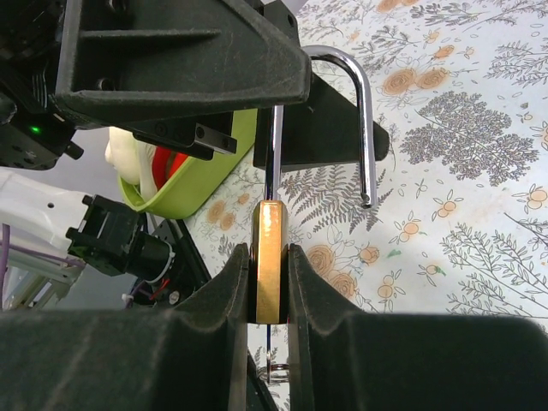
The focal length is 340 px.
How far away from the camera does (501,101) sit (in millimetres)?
303

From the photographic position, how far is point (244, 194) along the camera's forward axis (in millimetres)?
484

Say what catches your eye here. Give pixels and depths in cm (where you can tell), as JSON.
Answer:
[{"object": "key ring", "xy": [276, 373]}, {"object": "padlock", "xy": [269, 257], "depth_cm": 12.0}]

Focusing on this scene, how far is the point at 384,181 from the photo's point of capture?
1.121 feet

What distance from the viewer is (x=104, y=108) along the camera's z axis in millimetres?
110

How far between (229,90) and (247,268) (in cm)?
5.7

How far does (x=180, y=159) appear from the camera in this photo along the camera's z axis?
476 millimetres

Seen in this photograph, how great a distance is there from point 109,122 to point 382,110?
0.338 metres

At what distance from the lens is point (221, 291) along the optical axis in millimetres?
91

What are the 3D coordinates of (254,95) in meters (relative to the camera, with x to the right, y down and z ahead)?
(-0.005, -0.032, 0.094)

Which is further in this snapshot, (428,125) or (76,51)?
(428,125)

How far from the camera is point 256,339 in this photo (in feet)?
1.143

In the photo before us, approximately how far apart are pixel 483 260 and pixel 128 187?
538mm

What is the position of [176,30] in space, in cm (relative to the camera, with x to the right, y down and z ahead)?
(-3.1, -5.7, 10.6)

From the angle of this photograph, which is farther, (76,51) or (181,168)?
(181,168)

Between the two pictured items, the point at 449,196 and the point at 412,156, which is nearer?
the point at 449,196

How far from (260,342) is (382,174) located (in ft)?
0.698

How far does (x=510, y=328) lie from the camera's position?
3.3 cm
